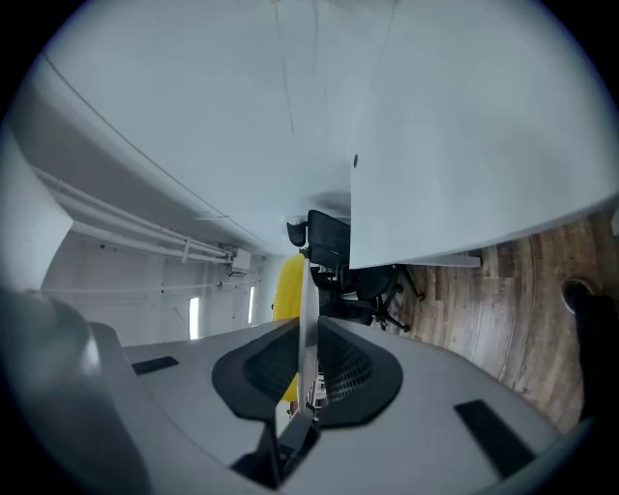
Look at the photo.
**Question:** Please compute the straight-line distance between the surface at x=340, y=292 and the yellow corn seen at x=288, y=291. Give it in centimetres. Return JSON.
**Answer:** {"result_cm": 137.2}

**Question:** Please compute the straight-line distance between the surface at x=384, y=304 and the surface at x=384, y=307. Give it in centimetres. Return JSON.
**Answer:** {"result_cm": 4.8}

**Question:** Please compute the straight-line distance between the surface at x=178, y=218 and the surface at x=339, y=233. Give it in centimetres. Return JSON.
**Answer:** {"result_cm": 271.0}

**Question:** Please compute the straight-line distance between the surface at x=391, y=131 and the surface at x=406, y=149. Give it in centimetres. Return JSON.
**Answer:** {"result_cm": 11.0}

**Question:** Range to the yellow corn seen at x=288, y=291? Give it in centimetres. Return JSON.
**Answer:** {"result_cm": 13.2}

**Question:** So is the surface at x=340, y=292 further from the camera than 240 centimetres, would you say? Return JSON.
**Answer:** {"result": false}

